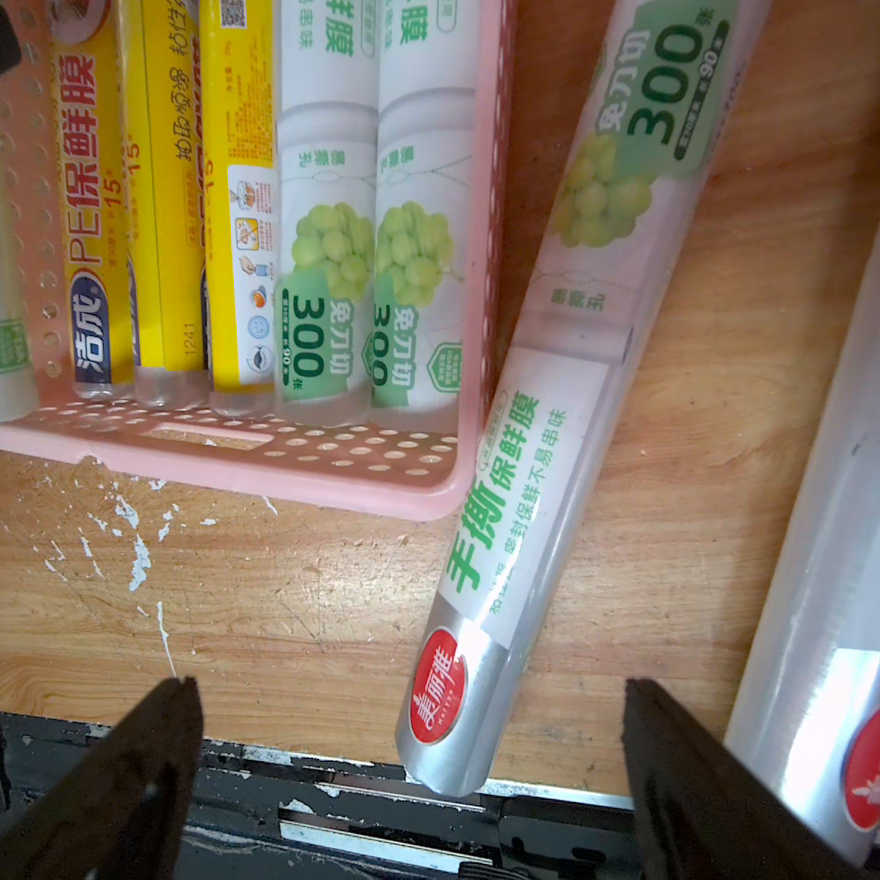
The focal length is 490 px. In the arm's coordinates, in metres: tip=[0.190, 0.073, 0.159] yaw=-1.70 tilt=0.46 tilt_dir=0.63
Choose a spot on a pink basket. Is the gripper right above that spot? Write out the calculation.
Pink basket: pixel (224, 449)
Where the gripper would land: (507, 536)
Offset right in the image ≈ -0.110 m
Offset up in the image ≈ 0.028 m
Image right, in the arm's axes = (cos(yaw), sin(yaw)) = (cos(-1.70), sin(-1.70)) = (-0.129, -0.992)
Image up, in the arm's axes = (-sin(yaw), cos(yaw)) = (0.992, -0.129)
Move = offset right × image right + offset up × image up = -0.110 × (-0.129, -0.992) + 0.028 × (0.992, -0.129) = (0.042, 0.106) m
Goal = tip + move = (0.190, 0.073) + (0.042, 0.106) = (0.232, 0.179) m
Distance to move = √(0.042² + 0.106²) = 0.114 m
Lined up (within 0.02 m)? 0.114 ≥ 0.02, so no
